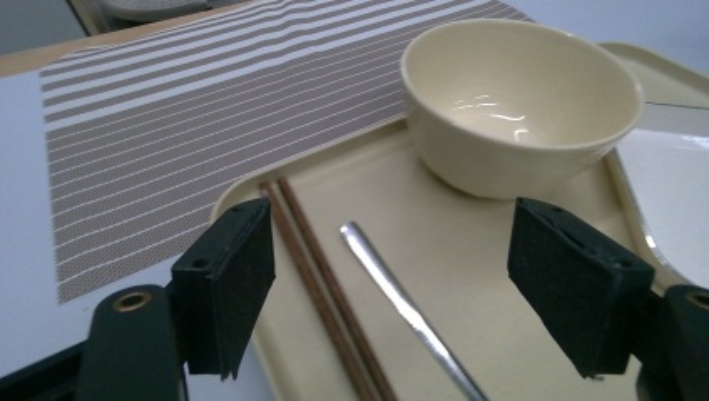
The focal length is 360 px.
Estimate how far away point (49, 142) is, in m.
0.25
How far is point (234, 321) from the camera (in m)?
0.07
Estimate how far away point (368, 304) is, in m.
0.17
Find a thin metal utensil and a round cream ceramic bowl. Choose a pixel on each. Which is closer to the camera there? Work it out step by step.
Thin metal utensil: pixel (355, 238), depth ≈ 19.7 cm
Round cream ceramic bowl: pixel (525, 97), depth ≈ 24.4 cm
Comparison: 19.7 < 24.4
Closer: thin metal utensil
